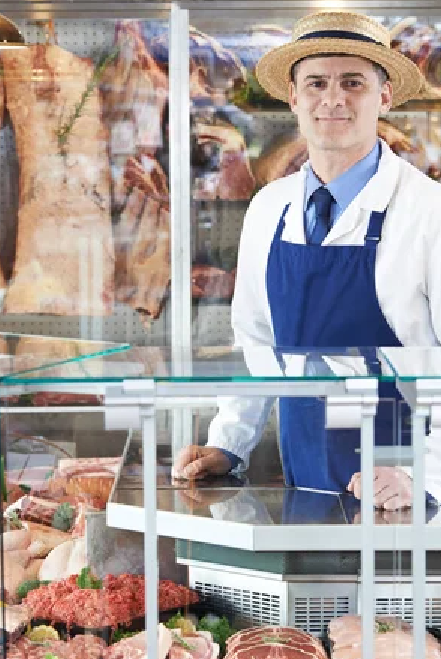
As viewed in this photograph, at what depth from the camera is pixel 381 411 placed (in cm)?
192

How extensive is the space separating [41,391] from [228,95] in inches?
141

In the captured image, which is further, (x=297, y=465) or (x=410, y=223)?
(x=410, y=223)

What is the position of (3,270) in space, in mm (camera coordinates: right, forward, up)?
(-943, 5365, 258)

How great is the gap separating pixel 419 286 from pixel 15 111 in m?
2.49

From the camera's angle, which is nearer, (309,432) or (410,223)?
(309,432)

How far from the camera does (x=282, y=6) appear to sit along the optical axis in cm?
524

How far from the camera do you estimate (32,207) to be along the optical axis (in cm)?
537

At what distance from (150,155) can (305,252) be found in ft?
6.03

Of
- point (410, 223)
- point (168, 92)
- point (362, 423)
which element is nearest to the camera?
point (362, 423)

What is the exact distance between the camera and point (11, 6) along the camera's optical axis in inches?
207

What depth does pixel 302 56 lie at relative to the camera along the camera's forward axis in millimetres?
3883

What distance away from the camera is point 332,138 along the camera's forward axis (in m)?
3.83

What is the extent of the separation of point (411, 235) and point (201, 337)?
6.66ft

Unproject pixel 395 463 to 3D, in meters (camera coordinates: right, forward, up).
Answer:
(0.28, 1.93, -0.21)

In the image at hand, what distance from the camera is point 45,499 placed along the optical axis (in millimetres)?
2116

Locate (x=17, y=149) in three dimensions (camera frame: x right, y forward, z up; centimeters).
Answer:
(-88, 534, 78)

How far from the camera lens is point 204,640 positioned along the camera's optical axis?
221cm

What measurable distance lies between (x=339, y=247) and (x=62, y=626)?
1784mm

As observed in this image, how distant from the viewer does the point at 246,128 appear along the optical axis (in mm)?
5340

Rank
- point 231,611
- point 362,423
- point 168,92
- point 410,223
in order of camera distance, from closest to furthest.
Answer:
point 362,423, point 231,611, point 410,223, point 168,92

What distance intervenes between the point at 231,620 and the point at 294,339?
58.0 inches

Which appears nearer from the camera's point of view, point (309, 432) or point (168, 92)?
point (309, 432)
